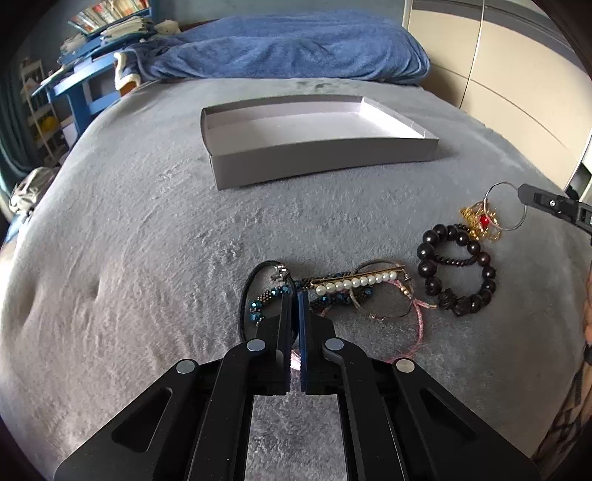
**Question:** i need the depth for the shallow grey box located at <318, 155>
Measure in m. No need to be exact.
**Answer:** 0.20m

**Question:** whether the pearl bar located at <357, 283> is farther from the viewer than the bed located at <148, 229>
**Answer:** Nope

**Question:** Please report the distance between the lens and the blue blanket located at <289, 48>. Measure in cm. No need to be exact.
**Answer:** 66cm

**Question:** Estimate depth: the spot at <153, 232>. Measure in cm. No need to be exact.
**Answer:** 17cm

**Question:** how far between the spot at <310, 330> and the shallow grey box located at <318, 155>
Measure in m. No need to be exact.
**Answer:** 0.17m

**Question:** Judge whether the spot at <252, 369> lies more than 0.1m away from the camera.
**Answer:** Nope

